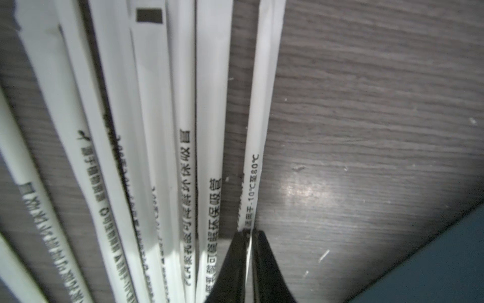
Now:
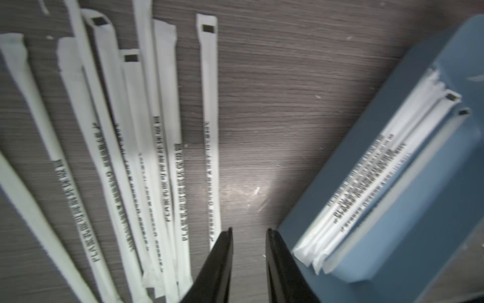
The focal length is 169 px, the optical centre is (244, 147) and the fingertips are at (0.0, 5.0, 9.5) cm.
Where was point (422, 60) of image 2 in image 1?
out of view
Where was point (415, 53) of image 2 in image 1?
out of view
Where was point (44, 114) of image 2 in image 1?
[4, 107]
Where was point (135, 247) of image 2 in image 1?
out of view
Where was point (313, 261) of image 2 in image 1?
out of view
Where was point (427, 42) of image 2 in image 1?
out of view
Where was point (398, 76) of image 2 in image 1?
out of view
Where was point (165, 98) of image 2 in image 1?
[204, 98]
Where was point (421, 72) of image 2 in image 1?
out of view
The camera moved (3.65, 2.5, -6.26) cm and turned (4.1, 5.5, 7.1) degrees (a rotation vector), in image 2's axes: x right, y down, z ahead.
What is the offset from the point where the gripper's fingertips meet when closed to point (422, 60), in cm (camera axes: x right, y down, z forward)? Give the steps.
In image 1: out of view, so can't triangulate
Depth: about 14.5 cm
Right of the camera: about 15.3 cm
Down from the camera: about -7.0 cm
Offset = (right, down, depth) - fingertips = (15.3, -7.0, 14.5) - (0.0, 5.0, 9.5) = (15.3, -12.0, 5.0) cm
Between the fingers? no
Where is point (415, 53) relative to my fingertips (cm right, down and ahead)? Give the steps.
In image 1: out of view, so can't triangulate
Depth: about 15.8 cm
Right of the camera: about 16.0 cm
Down from the camera: about -8.2 cm
Offset = (right, down, depth) - fingertips = (16.0, -8.2, 15.8) - (0.0, 5.0, 9.5) = (16.0, -13.2, 6.3) cm
Between the fingers? no
